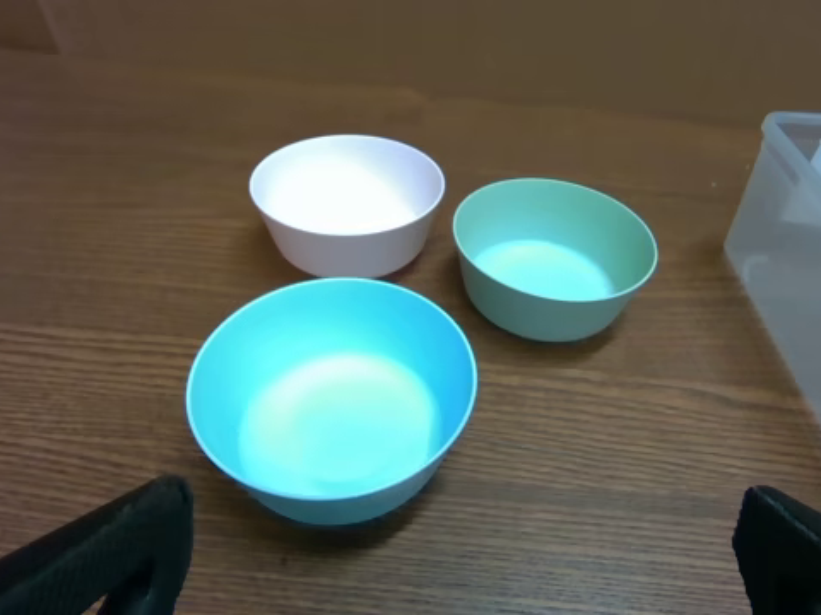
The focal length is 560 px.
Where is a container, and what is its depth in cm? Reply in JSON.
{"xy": [348, 188], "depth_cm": 39.5}
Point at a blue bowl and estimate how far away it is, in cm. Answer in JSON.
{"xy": [332, 390], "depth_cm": 28.3}
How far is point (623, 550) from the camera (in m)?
0.238
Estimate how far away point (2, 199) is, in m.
0.382
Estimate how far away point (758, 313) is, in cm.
36.1
